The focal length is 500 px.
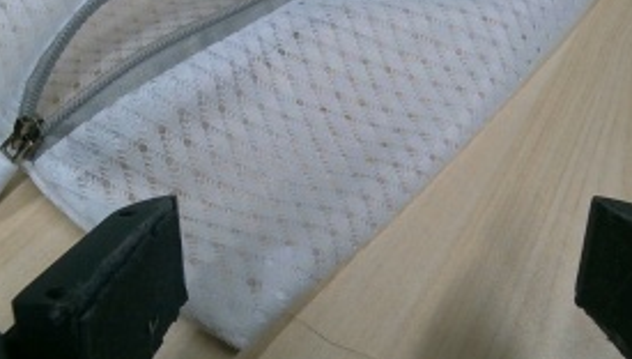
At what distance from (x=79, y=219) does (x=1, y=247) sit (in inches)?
0.71

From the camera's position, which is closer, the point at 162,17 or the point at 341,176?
the point at 341,176

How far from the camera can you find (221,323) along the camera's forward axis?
0.111 m

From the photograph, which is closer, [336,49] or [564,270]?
[564,270]

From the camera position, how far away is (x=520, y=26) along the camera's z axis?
0.539ft

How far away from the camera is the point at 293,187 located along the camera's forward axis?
0.131 m

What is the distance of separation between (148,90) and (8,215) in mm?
46

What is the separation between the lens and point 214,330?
11.0 centimetres

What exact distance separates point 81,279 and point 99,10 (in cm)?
11.8

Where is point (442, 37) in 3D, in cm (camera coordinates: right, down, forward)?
(4.0, -4.5, 15.9)

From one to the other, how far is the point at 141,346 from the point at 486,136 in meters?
0.108

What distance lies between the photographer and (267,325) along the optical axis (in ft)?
0.367

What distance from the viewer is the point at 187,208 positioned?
0.126 metres

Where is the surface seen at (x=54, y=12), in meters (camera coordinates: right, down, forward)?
(-0.080, -0.051, 0.156)

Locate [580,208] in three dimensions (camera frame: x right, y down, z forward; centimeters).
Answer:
(7.2, 0.8, 13.1)

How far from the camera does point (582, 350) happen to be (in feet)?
0.367

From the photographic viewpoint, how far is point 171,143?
0.134 metres

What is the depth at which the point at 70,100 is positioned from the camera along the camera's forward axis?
0.136 metres

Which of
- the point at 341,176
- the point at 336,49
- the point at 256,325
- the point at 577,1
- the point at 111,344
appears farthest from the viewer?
the point at 577,1

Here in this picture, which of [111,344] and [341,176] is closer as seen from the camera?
[111,344]

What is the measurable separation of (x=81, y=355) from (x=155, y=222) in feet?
0.086

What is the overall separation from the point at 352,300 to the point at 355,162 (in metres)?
0.038

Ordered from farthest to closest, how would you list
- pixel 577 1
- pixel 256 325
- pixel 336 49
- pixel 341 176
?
pixel 577 1 > pixel 336 49 > pixel 341 176 > pixel 256 325
